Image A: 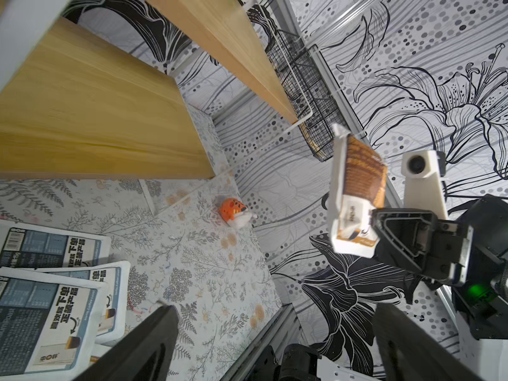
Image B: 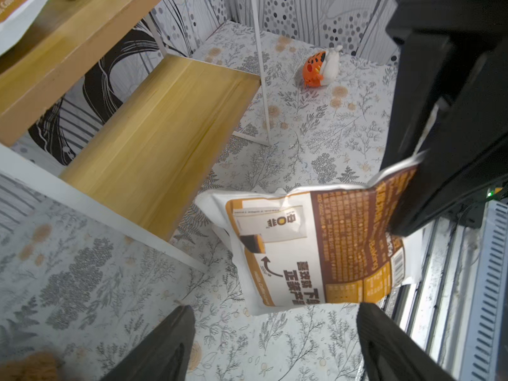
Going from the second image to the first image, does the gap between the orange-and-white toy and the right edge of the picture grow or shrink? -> grow
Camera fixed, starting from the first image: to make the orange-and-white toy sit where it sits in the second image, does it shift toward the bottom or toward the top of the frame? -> toward the top
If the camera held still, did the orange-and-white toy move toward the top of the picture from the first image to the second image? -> yes
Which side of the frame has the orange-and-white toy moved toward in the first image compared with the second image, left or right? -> left
